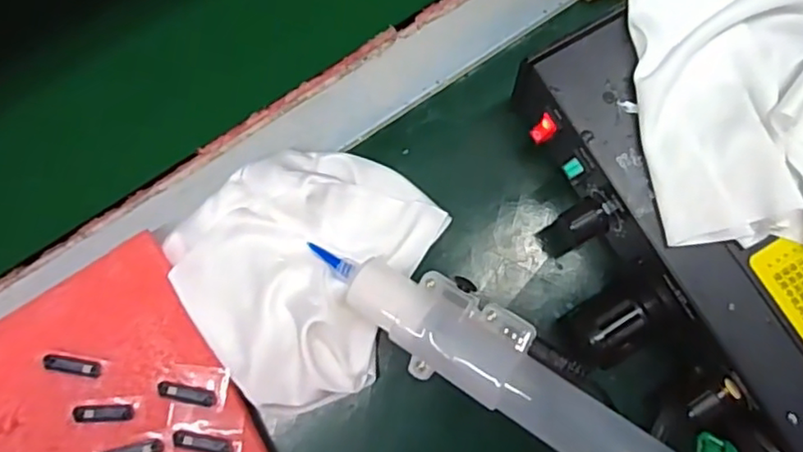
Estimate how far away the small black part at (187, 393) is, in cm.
28.5
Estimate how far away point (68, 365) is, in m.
0.288
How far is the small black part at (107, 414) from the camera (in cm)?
28.5
